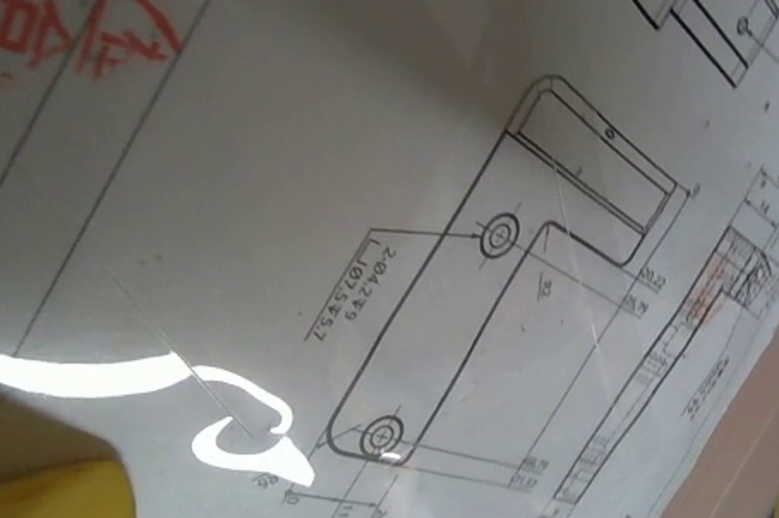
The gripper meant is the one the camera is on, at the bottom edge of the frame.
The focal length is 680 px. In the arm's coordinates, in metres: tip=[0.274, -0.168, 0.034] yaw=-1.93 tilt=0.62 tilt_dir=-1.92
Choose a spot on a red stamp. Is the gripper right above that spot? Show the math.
Red stamp: at (42, 21)
Where the gripper would land: (363, 399)
Offset right in the picture: about -0.033 m
Offset up in the picture: about 0.062 m
Picture right, in the arm's axes = (cos(yaw), sin(yaw)) = (cos(-1.93), sin(-1.93)) = (-0.352, -0.936)
Picture up, in the arm's axes = (-sin(yaw), cos(yaw)) = (0.936, -0.352)
Move = offset right * picture right + offset up * picture up = -0.033 * (-0.352, -0.936) + 0.062 * (0.936, -0.352) = (0.070, 0.009) m
Target = tip + move = (0.274, -0.168) + (0.070, 0.009) = (0.344, -0.159) m
Distance to move = sqrt(0.070^2 + 0.009^2) = 0.071 m
Lined up (within 0.02 m)? 0.071 >= 0.02, so no
